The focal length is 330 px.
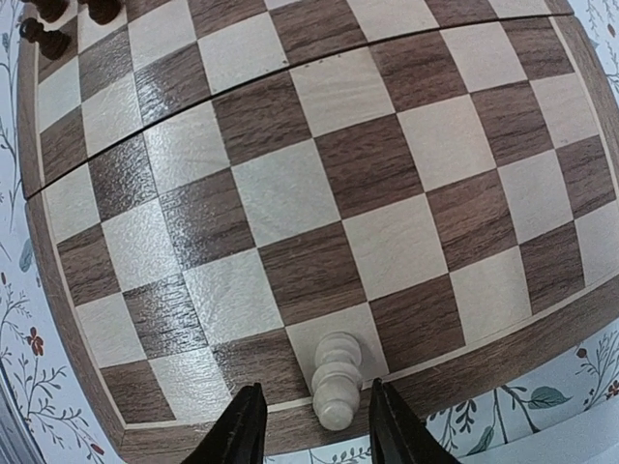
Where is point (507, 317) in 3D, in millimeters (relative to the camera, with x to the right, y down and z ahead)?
(75, 34, 108)

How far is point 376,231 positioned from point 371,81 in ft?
0.17

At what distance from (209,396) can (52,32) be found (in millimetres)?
188

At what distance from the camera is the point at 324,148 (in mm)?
110

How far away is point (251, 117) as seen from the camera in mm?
112

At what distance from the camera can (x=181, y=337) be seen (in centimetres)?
11.6

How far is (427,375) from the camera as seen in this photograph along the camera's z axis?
0.362 ft

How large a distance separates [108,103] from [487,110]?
15.3 cm

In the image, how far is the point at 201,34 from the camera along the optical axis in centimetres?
11.2

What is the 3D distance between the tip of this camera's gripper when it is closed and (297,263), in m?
0.04

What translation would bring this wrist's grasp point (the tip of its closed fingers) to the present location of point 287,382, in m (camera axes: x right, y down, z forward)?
(-0.010, 0.005, 0.020)

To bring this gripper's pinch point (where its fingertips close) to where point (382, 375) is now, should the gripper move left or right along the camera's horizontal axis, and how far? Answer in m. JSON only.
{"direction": "right", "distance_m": 0.025}

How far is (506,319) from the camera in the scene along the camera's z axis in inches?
4.24

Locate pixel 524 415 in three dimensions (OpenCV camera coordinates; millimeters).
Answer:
(114, 99, 131)

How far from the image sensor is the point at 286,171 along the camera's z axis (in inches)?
4.38

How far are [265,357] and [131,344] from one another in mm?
58

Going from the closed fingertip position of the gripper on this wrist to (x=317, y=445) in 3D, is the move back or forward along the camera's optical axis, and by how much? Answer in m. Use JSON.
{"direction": "forward", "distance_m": 0.021}

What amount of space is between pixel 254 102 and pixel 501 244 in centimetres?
10.3

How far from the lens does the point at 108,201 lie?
11.6 cm

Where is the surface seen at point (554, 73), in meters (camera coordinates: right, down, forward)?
(0.103, -0.066, 0.103)

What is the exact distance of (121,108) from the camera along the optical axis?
0.12 meters

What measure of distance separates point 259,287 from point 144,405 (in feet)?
0.26
